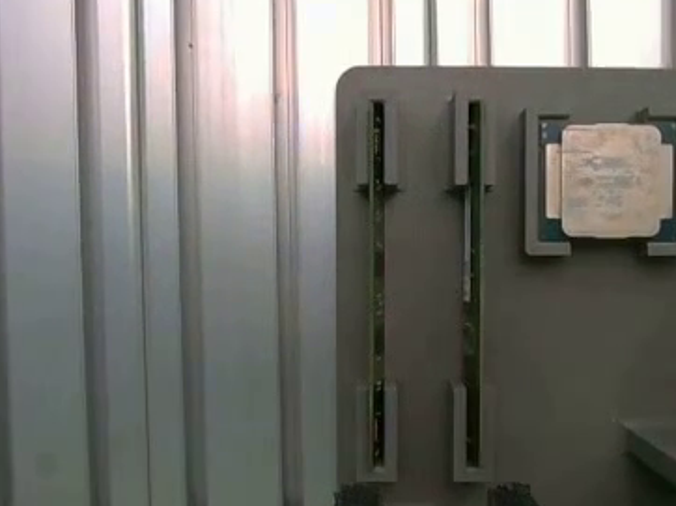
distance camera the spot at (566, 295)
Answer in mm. 285 millimeters from the camera.
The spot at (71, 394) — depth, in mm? I'd estimate 306 millimeters.
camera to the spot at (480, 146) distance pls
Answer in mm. Roughly 267 millimeters.
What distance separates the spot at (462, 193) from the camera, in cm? Looks like 28.7 centimeters.
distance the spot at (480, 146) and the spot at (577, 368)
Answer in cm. ~9.7 centimeters
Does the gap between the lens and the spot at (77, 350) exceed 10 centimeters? yes
